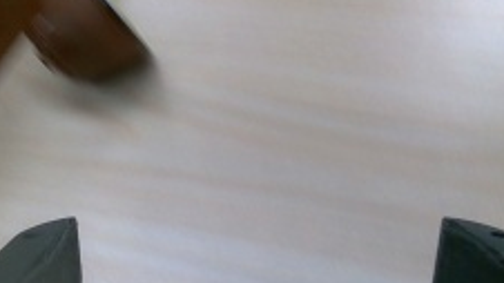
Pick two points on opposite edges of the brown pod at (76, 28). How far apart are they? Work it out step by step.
Real span ≈ 3.5 cm
Opposite edges: (41, 58), (107, 3)
Span in pixels = √((107 − 41)² + (58 − 3)²) = 86 px
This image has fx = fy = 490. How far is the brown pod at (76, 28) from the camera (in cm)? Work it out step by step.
Distance from the camera = focal length × real span / span in pixels = 490 × 3.5 / 86 = 19.9 cm
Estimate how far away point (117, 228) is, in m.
0.170
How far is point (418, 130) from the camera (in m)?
0.174
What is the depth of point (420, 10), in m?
0.201
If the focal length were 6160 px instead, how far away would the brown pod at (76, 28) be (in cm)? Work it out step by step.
Distance from the camera = focal length × real span / span in pixels = 6160 × 3.5 / 86 = 250.7 cm
